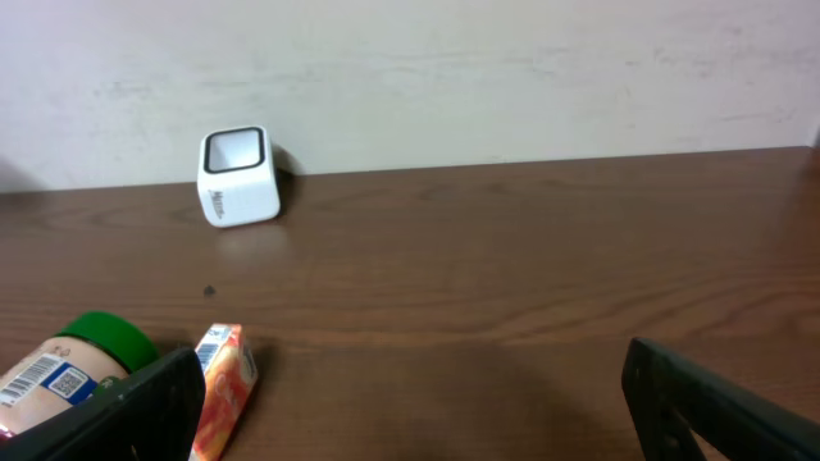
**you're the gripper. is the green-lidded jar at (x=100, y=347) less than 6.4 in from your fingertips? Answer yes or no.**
No

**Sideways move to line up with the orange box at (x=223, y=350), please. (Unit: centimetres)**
11.4 cm left

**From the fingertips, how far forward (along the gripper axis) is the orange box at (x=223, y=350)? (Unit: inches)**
5.1 in

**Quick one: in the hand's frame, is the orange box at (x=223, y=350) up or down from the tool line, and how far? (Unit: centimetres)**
10.4 cm down

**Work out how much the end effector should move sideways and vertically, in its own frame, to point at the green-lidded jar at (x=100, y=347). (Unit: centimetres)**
19.2 cm left / 10.3 cm down

